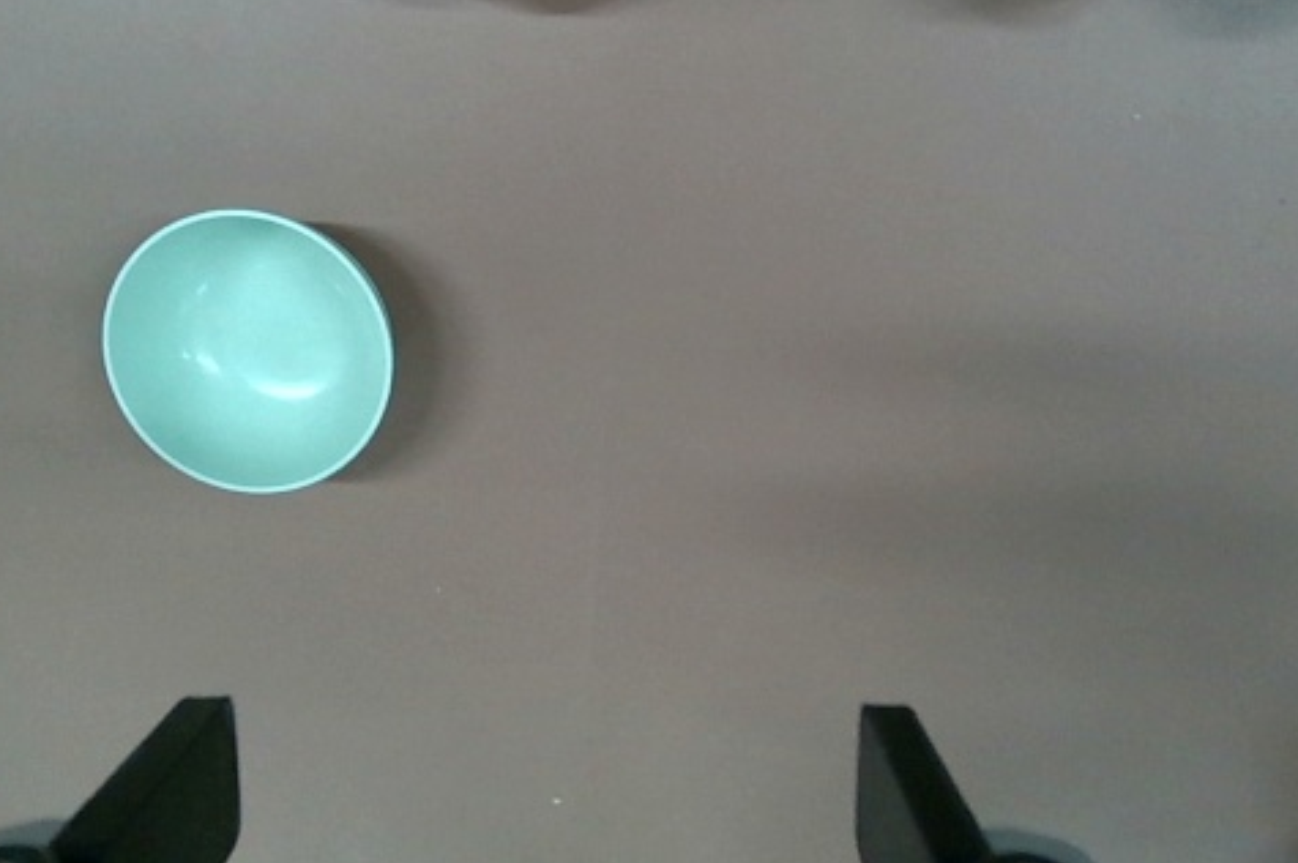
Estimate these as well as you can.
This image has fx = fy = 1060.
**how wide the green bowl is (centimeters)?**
13.1

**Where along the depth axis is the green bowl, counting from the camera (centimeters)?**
53.5

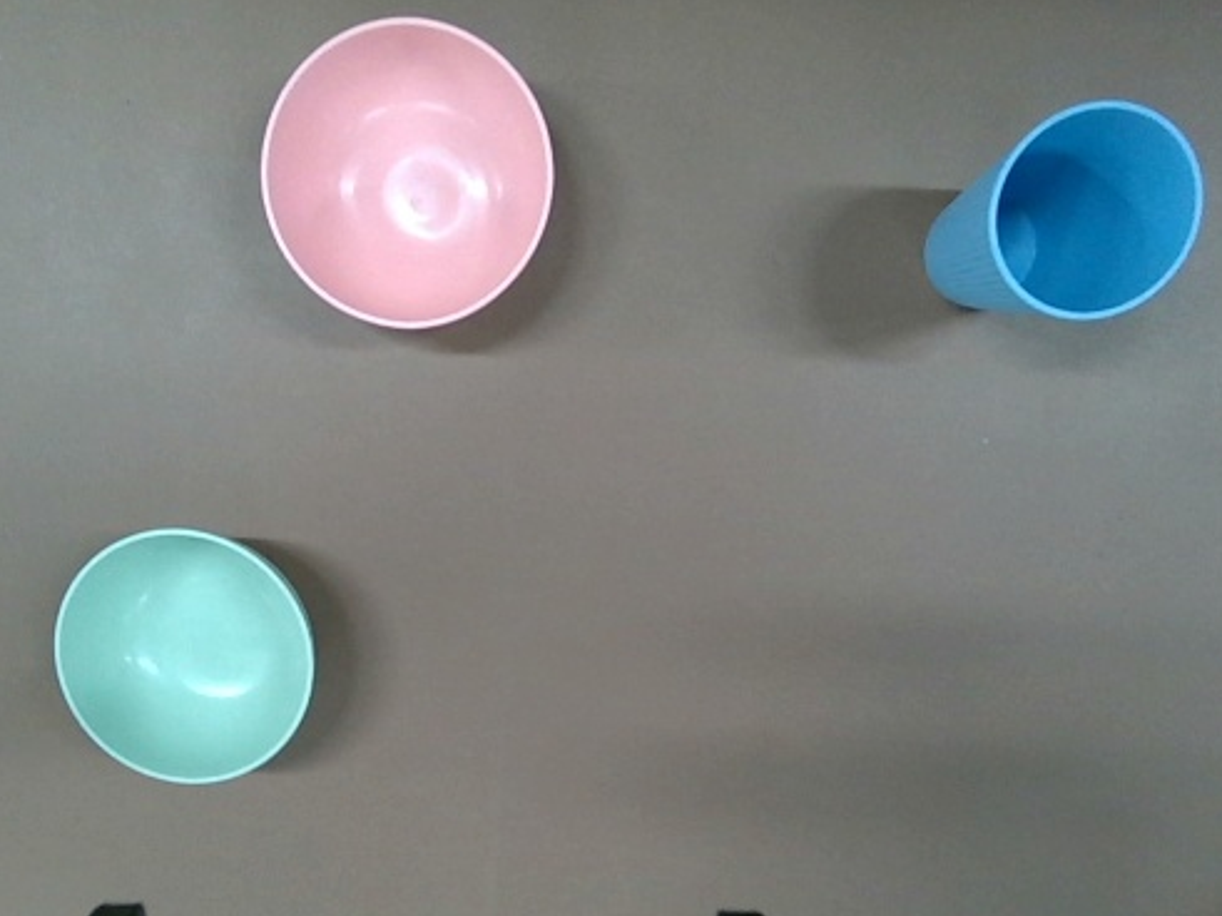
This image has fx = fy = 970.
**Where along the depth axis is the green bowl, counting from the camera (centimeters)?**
54.3

